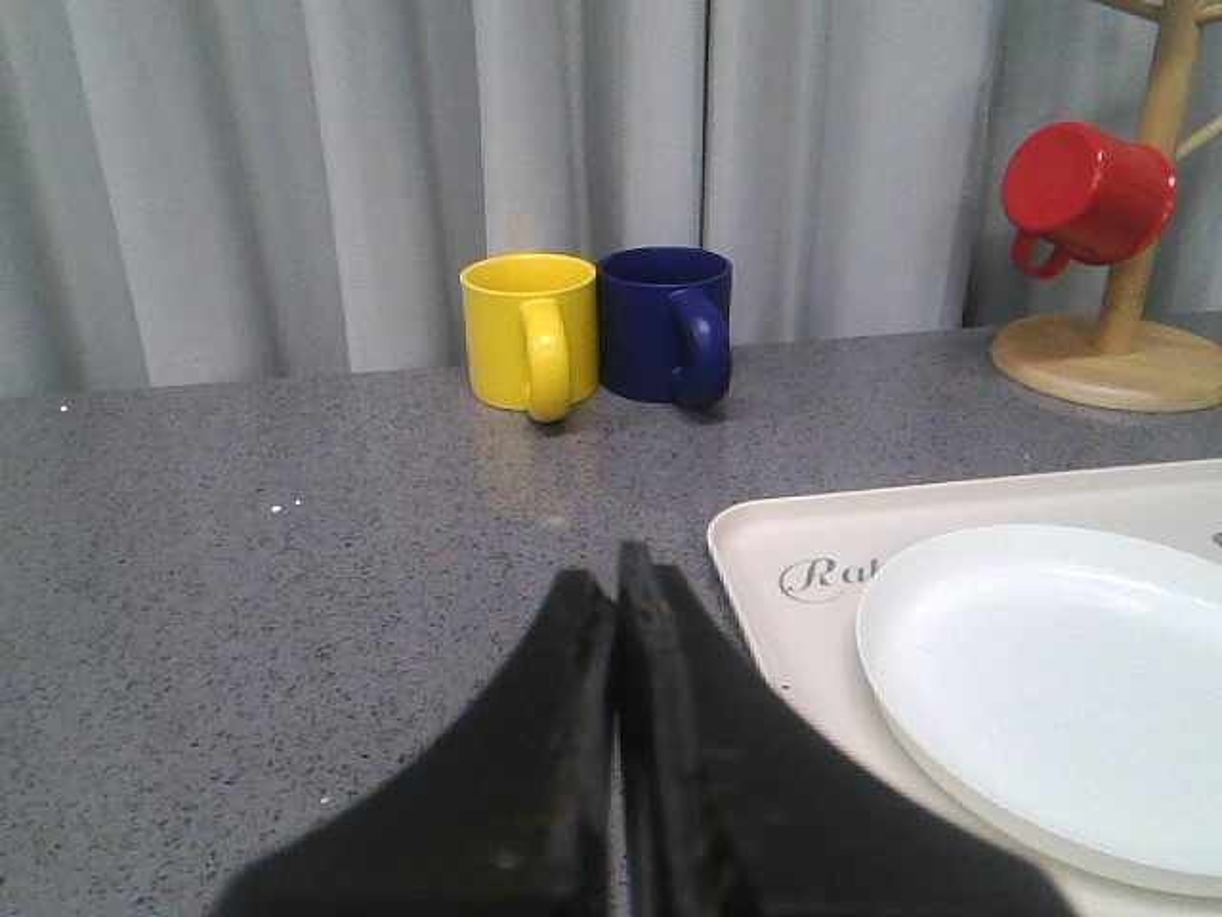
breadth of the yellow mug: 8.4 centimeters
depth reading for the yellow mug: 56.6 centimeters
